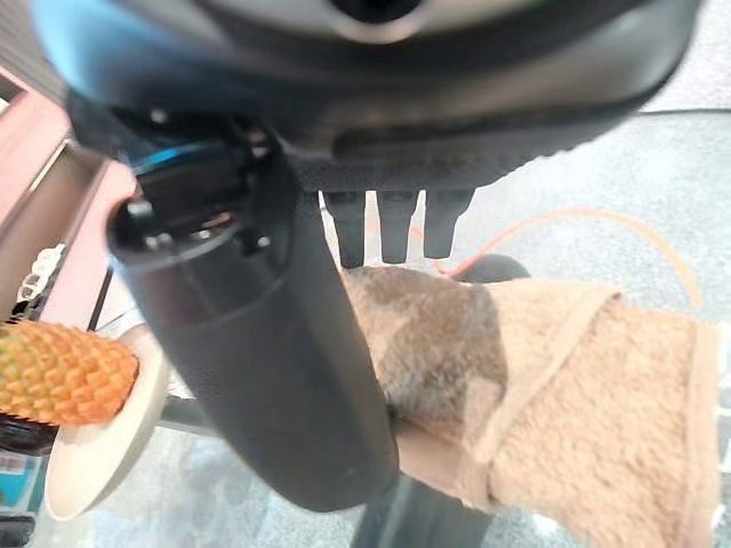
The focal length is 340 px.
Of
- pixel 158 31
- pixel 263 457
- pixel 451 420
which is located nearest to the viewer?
pixel 158 31

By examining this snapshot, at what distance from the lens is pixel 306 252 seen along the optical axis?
0.192ft

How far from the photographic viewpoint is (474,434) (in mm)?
97

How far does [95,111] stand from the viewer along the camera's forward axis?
4.6cm

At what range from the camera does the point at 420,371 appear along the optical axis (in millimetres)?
106

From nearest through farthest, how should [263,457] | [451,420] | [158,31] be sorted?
[158,31], [263,457], [451,420]

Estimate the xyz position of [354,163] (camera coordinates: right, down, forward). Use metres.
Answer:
(-0.002, -0.022, 0.062)

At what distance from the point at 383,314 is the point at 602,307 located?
0.214 feet

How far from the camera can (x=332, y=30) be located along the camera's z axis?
4.0 cm

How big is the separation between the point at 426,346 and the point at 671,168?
0.571 feet

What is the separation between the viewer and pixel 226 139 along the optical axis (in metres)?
0.050

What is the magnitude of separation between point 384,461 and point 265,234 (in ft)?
0.218

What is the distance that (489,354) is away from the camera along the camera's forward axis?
0.338 ft

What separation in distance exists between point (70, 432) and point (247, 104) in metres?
0.487

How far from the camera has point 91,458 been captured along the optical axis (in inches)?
13.47

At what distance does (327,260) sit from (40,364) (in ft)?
1.221

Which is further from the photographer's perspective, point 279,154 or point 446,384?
point 446,384

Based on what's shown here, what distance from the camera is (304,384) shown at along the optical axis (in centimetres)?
6.4

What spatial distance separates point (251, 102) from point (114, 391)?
40.8cm

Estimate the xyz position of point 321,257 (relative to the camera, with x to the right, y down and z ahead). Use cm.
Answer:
(-0.8, -0.5, 6.3)

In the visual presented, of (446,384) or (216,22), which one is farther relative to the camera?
(446,384)

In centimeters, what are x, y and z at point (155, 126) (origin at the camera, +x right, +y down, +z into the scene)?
(-2.9, -2.2, 4.8)
